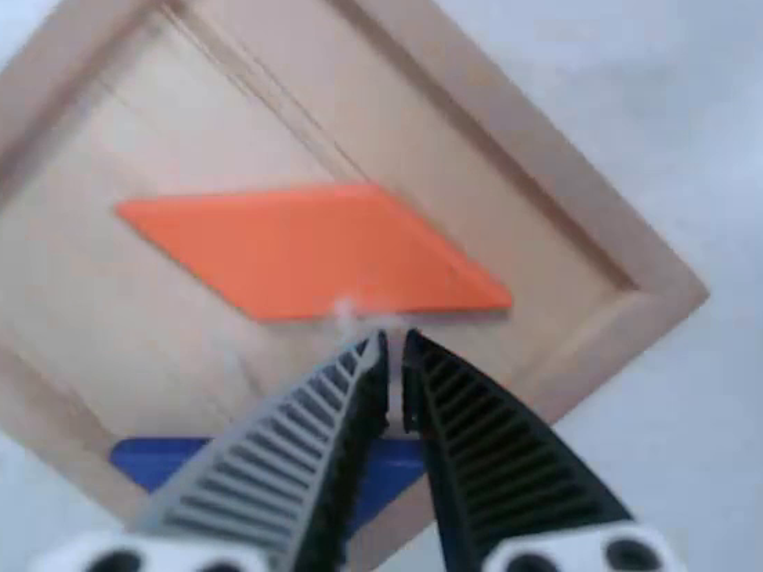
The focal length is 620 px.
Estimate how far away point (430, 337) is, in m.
0.131
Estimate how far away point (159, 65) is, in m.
0.121
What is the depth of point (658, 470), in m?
0.136
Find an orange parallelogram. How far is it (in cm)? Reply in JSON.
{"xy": [314, 250], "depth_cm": 12.6}
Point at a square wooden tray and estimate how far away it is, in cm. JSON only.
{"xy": [534, 173], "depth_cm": 12.3}
